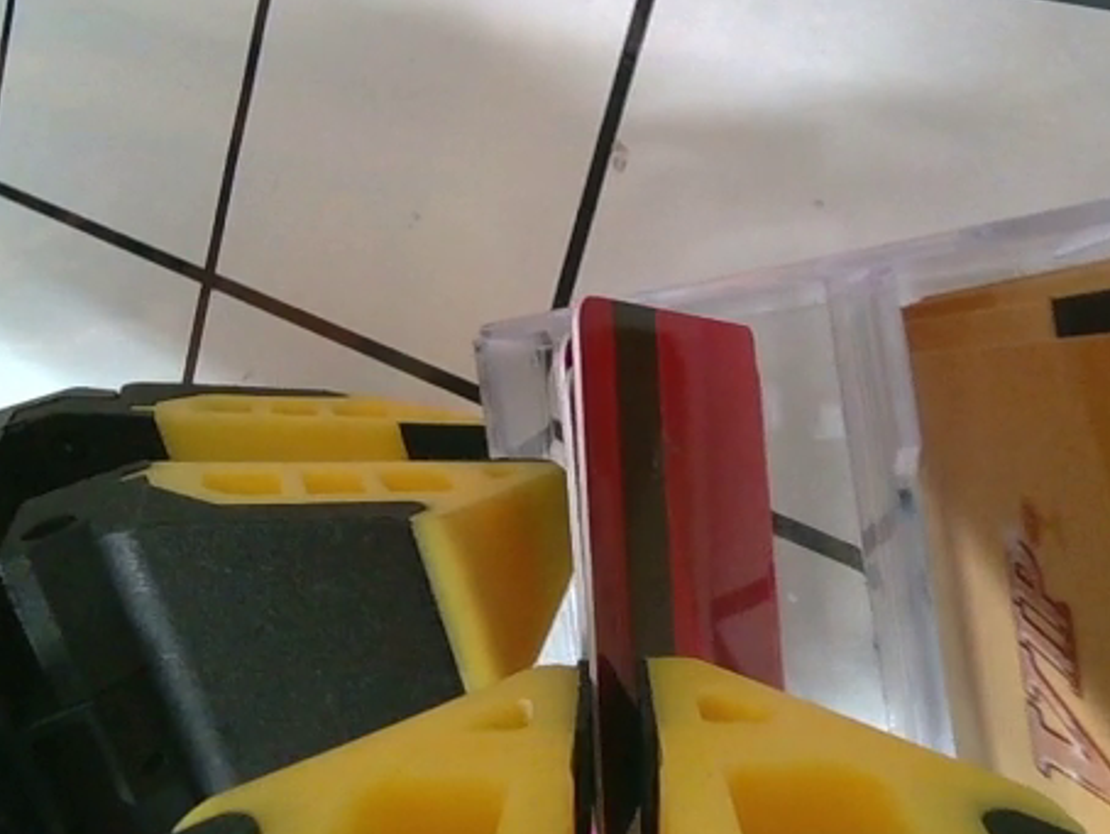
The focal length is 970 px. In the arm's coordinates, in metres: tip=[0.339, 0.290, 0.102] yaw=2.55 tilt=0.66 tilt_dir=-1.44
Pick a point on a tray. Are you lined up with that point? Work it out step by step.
Tray: pixel (866, 287)
Spot straight below the gripper: (617, 714)
Error right in the image ≈ 0.006 m
Error up in the image ≈ 0.047 m
Image right, in the arm's axes = (cos(yaw), sin(yaw)) = (cos(2.55), sin(2.55)) = (-0.830, 0.558)
Image up, in the arm's axes = (-sin(yaw), cos(yaw)) = (-0.558, -0.830)
Move = error right * image right + error up * image up = 0.006 * (-0.830, 0.558) + 0.047 * (-0.558, -0.830) = (-0.031, -0.036) m
Goal = tip + move = (0.339, 0.290) + (-0.031, -0.036) = (0.308, 0.254) m
Distance to move = sqrt((-0.031)^2 + (-0.036)^2) = 0.048 m
Lined up (within 0.02 m)? 0.048 >= 0.02, so no
